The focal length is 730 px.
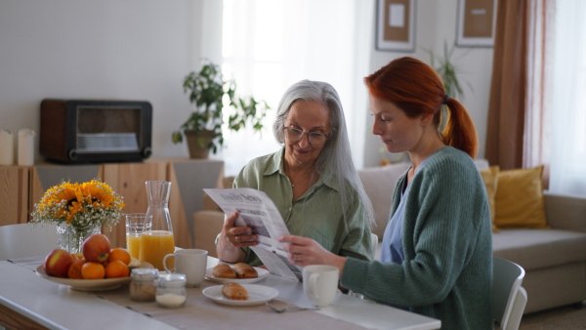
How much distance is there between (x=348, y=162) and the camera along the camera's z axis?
2244 millimetres

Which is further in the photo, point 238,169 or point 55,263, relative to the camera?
point 238,169

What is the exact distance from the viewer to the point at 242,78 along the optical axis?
4602mm

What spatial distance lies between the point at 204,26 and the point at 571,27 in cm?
245

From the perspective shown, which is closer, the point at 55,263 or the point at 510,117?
the point at 55,263

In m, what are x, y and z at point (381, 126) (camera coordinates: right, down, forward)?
(0.22, -0.09, 1.80)

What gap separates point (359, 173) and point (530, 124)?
1.71 metres

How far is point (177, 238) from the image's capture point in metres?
4.14

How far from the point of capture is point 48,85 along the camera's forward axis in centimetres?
393

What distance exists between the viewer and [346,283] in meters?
1.66

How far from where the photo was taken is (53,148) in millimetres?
3748

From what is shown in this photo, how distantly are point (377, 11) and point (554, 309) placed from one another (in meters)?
2.41

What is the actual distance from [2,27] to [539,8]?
3461 mm

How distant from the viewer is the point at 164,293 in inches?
63.0

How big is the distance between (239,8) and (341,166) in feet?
8.43

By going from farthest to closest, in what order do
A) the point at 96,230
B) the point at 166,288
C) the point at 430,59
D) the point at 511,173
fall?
1. the point at 430,59
2. the point at 511,173
3. the point at 96,230
4. the point at 166,288

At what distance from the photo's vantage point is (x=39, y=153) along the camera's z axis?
3887 millimetres

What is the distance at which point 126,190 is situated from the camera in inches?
151

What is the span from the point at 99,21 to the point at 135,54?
0.92ft

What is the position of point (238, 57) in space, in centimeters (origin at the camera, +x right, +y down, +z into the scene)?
(-34, -67, 459)

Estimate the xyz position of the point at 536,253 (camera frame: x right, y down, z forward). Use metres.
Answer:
(1.33, 0.48, 4.01)

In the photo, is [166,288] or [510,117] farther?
[510,117]

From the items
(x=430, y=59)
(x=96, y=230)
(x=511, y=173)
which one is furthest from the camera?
(x=430, y=59)
